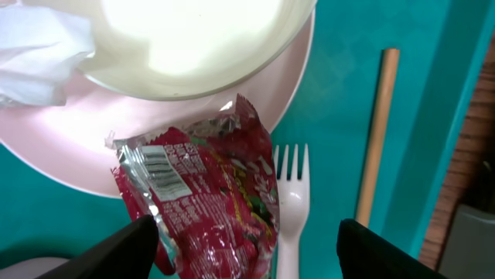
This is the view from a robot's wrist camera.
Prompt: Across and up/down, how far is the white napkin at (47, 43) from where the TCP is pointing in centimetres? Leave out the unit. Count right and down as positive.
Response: -6.7, -6.5

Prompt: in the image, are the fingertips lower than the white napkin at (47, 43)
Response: yes

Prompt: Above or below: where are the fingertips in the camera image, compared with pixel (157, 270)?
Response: above

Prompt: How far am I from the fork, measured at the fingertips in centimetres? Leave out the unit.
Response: 5.7

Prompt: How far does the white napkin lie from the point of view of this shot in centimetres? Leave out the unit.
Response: 8.4

